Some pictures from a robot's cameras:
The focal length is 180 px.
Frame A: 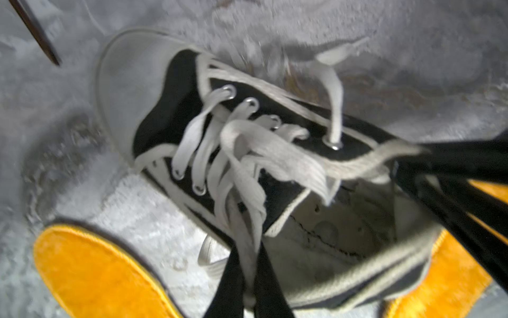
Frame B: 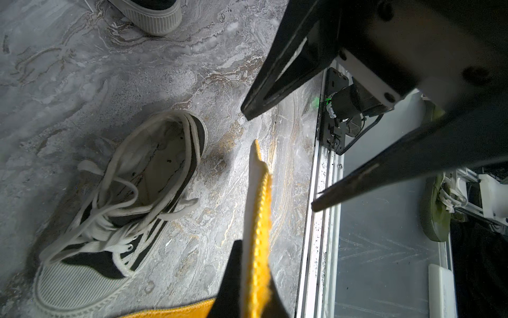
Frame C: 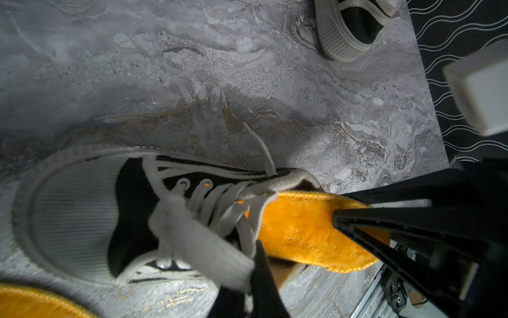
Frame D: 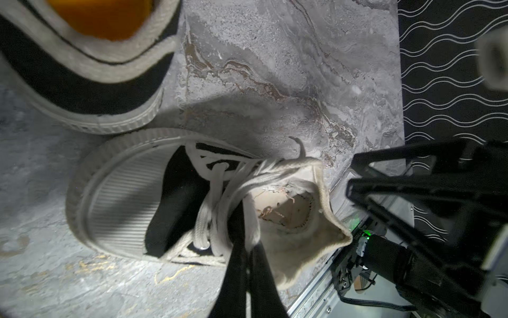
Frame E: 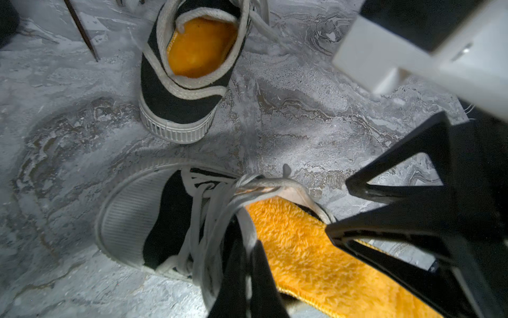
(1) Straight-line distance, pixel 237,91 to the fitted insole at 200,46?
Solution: 2.6in.
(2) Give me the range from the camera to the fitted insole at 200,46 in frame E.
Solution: 7.5in.
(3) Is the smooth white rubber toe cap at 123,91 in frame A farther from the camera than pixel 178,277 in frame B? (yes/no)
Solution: No.
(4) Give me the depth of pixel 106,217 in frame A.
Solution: 6.1in.
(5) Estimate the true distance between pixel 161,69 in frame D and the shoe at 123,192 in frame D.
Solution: 3.5in.
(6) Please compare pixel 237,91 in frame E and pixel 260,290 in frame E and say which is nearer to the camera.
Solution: Pixel 260,290 in frame E.
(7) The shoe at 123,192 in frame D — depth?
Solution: 5.2in.
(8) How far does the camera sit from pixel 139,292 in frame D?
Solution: 6.1in.
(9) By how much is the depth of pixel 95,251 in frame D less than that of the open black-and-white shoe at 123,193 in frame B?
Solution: 1.4in.
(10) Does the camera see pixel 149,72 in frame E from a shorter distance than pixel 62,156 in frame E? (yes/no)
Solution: Yes.
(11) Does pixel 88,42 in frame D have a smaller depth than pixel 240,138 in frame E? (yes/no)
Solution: Yes.
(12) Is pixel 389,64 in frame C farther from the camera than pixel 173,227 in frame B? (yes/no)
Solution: Yes.
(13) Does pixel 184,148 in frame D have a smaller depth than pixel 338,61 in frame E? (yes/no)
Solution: No.
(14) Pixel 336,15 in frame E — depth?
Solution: 13.0in.
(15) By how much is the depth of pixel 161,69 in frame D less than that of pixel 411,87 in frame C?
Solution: 10.4in.
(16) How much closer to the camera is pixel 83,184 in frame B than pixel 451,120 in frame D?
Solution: 6.9in.
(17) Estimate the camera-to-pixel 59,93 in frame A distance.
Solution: 5.6in.
